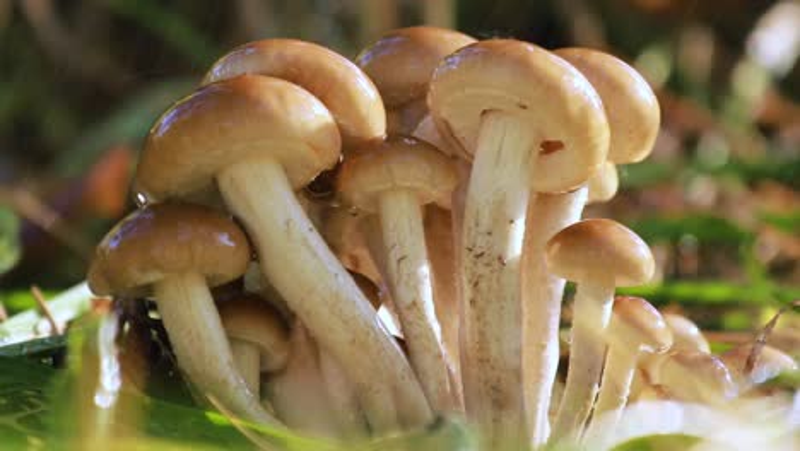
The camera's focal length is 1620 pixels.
how long the tan mushroom cap located at <236, 135> in real life
=> 4 centimetres
Give the true size of the honey agaric mushroom located at <568, 209> along its longest axis.
=> 9 centimetres
Determine the length of the mushroom stem located at <323, 286>.
=> 7 centimetres
